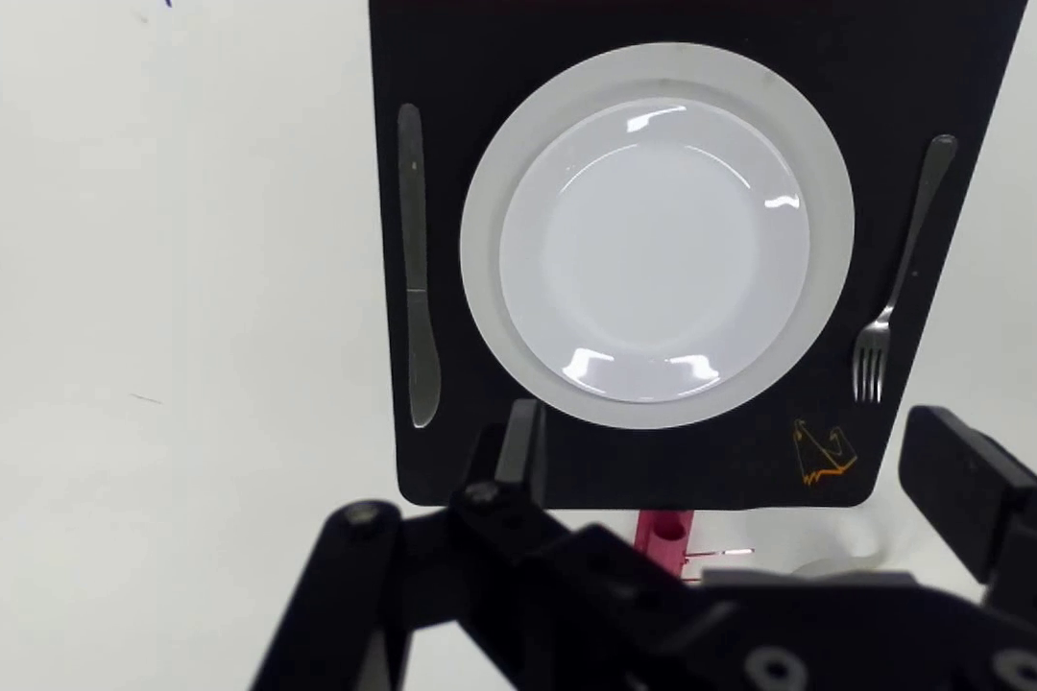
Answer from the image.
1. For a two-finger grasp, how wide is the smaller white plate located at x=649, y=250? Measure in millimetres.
190mm.
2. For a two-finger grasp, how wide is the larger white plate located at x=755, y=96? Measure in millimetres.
237mm.
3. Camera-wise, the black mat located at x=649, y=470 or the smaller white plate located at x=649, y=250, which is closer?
The smaller white plate.
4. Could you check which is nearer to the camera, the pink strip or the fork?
The fork.
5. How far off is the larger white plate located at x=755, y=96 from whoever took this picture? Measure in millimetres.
366mm.
